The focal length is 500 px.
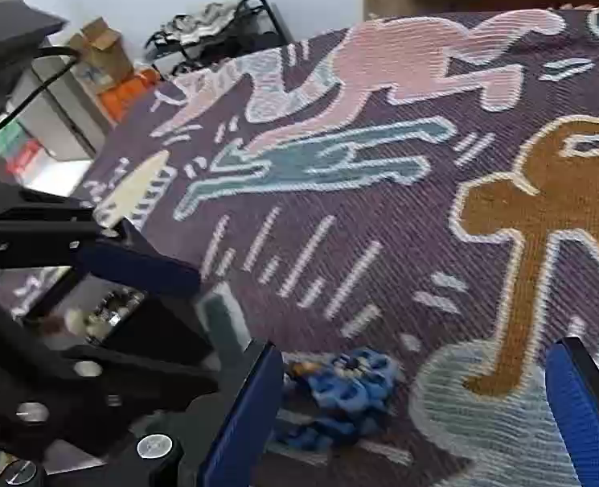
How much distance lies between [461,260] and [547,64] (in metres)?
0.18

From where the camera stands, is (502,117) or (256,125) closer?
(502,117)

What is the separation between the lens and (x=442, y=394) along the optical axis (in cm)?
20.5

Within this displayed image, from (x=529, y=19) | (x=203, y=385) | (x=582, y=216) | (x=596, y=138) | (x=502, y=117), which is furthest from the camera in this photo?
(x=529, y=19)

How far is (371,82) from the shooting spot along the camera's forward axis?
40.4 centimetres

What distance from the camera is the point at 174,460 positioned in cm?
8.1

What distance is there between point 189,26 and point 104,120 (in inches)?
46.48

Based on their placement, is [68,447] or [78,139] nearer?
[68,447]

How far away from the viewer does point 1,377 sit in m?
0.12

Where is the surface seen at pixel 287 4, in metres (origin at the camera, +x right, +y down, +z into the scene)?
(-0.086, -0.964, 1.864)

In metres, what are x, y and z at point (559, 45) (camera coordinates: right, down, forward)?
(0.188, -0.149, 0.311)

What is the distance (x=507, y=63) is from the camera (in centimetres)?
33.7

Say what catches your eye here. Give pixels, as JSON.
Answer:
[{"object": "jewelry box", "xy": [116, 312]}]

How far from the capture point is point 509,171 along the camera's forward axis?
0.27m

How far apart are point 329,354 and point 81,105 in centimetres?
298.5

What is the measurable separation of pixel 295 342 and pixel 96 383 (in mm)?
138

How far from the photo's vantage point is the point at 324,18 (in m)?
1.85

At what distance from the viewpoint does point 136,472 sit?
76 mm
